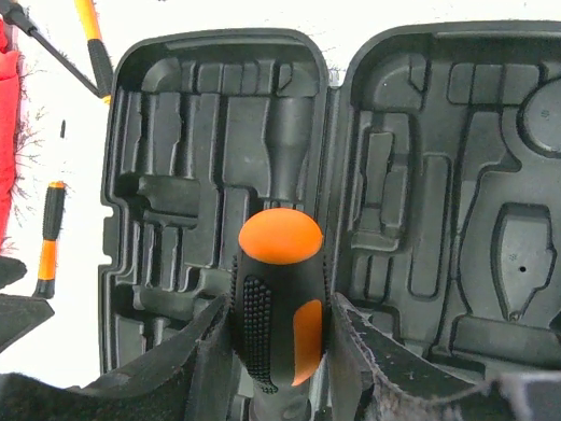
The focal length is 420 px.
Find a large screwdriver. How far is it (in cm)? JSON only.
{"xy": [280, 288], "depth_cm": 11.2}
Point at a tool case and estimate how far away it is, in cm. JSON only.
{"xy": [457, 174], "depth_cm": 21.6}
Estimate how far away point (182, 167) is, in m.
0.266
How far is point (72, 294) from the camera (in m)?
0.339
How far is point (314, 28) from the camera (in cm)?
25.3
